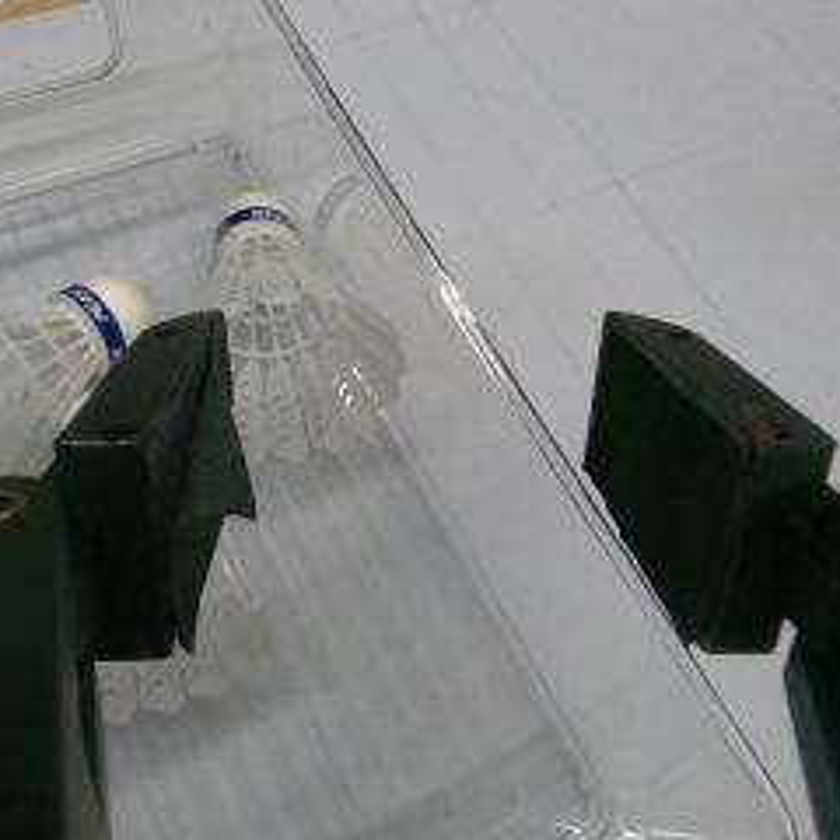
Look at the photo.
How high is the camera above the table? 21.1 cm
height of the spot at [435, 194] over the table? 0.0 cm
